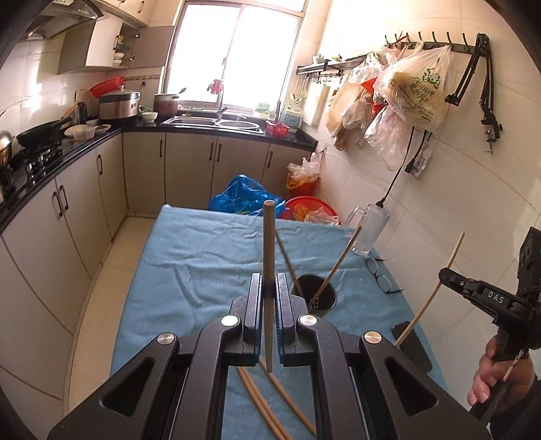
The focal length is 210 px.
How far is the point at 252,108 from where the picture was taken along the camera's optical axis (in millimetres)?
1738

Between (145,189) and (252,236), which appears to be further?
(145,189)

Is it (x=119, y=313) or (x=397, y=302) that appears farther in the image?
(x=119, y=313)

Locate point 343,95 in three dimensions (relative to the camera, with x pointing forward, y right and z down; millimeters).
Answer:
(963, 425, -739)

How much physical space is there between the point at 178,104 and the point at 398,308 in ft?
6.439

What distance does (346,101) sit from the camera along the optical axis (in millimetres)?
935

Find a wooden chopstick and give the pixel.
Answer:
(269, 244)

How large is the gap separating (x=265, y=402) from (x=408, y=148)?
2.885 ft

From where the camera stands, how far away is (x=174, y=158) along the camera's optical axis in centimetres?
131.3

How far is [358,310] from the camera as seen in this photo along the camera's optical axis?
1.438 feet

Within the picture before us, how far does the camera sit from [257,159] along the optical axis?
1.441m

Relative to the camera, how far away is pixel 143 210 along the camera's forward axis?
1509mm

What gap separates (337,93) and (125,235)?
1785 millimetres

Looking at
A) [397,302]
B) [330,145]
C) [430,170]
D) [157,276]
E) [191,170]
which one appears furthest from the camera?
[191,170]

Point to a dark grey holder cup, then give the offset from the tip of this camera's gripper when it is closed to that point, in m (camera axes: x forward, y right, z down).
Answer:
(321, 301), offset (0.229, 0.097, 0.104)

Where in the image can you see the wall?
[465, 127]

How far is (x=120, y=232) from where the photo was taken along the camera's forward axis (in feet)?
4.402

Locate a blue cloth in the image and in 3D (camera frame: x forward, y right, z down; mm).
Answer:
(203, 264), at (445, -147, 86)

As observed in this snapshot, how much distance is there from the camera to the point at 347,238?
679 millimetres

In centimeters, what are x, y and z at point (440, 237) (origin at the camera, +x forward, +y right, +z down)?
(51.1, 56.1, 3.7)

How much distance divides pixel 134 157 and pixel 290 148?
3.786ft
